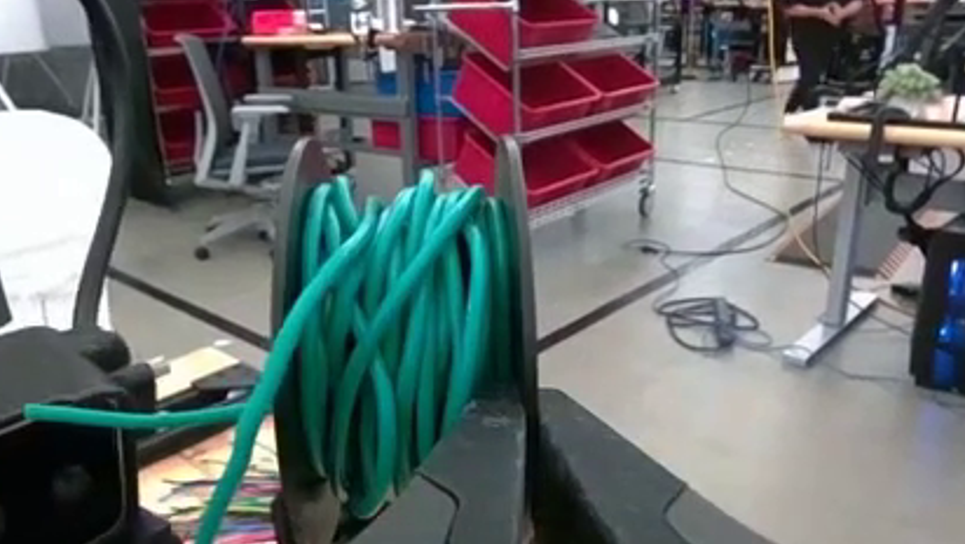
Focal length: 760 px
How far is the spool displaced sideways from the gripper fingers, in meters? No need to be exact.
Close to 0.03m to the left.

